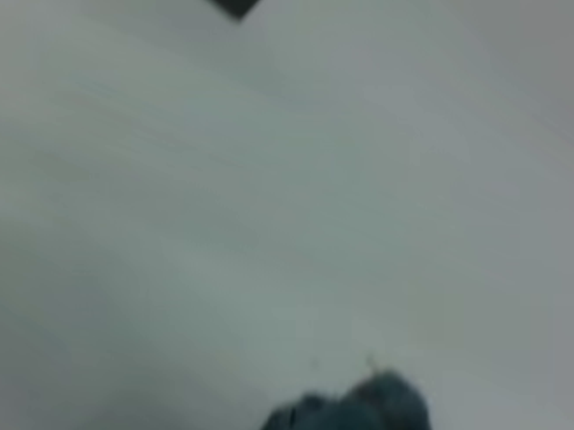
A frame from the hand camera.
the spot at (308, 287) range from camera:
37.0 centimeters
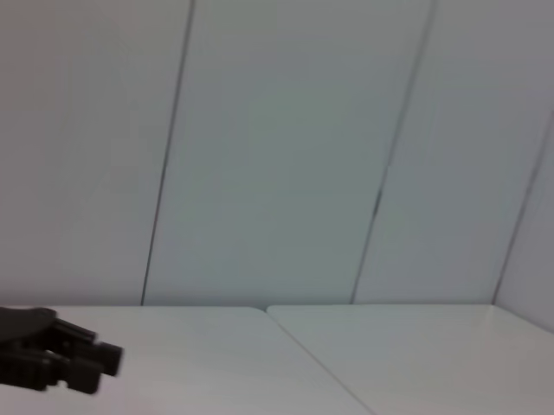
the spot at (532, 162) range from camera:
104.6 centimeters
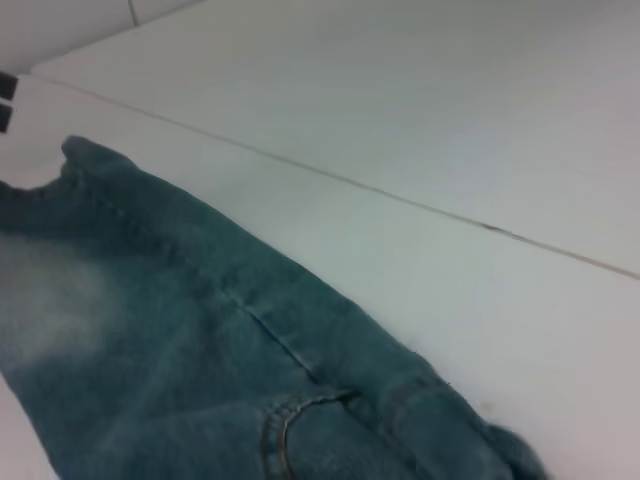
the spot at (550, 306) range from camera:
37.4 centimeters
